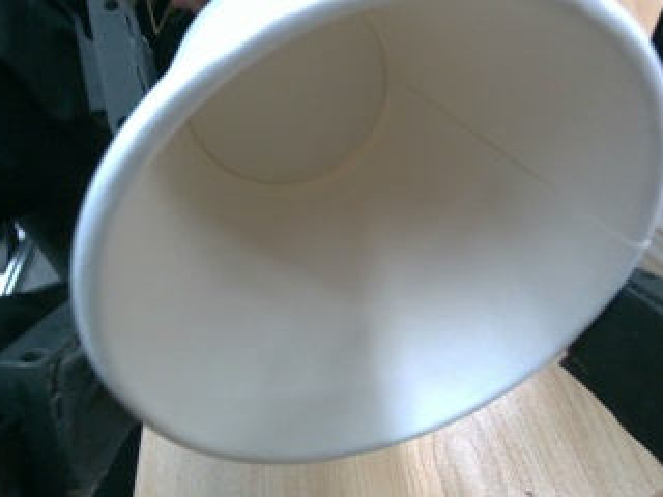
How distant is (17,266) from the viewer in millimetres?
1073

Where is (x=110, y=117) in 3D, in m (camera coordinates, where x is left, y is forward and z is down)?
(0.045, 0.091, -0.027)

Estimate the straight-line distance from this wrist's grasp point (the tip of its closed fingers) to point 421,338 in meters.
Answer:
0.026

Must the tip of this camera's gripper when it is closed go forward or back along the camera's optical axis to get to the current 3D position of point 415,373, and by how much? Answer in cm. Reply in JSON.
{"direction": "back", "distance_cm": 2.5}

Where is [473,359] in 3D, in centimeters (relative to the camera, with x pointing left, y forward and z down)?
(-2.7, 8.7, 2.1)

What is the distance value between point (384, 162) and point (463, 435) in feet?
0.389

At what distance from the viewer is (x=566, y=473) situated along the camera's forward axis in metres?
0.159

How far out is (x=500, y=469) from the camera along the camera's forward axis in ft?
0.536

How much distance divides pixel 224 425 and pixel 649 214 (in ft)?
0.235

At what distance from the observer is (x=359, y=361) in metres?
0.089

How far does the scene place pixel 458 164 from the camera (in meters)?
0.093

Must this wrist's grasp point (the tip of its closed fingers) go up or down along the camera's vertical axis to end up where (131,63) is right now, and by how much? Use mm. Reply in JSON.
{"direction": "up", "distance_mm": 45}

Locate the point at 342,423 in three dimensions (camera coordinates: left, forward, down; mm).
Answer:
(-2, 83, 32)

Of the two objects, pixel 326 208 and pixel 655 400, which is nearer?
pixel 655 400

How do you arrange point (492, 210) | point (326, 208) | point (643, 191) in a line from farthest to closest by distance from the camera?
point (326, 208) > point (492, 210) > point (643, 191)

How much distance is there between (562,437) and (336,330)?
0.411 feet

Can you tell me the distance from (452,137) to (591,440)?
138mm

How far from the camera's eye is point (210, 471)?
0.179 metres

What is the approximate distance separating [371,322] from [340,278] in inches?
0.48

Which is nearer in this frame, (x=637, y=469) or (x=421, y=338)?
(x=421, y=338)

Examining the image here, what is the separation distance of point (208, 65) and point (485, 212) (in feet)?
0.212

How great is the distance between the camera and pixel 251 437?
7.4 cm

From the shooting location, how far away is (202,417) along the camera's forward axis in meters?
0.069

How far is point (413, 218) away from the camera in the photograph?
0.101 m

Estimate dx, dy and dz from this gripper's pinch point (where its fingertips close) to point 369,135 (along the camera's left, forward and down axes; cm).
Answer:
(-0.1, 0.1, -3.5)

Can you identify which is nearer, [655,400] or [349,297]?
[655,400]

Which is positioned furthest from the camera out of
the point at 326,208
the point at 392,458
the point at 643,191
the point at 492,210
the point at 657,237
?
the point at 392,458
